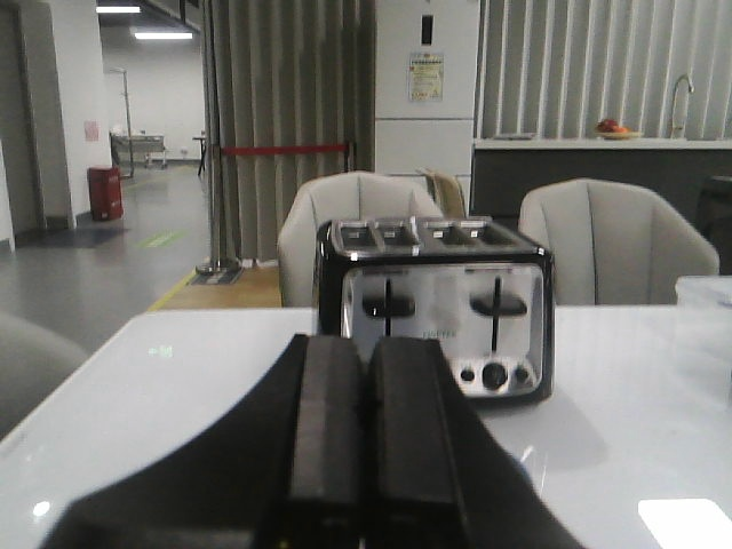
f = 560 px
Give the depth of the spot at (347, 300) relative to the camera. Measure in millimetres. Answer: 586 millimetres.
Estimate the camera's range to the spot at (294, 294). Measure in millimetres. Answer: I'd estimate 1458 millimetres.
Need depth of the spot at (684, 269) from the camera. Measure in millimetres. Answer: Looks like 1377 millimetres.
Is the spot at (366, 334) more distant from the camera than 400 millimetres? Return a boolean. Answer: True
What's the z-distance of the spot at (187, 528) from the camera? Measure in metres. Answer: Approximately 0.060 metres.
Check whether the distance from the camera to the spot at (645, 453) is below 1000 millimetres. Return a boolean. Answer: True
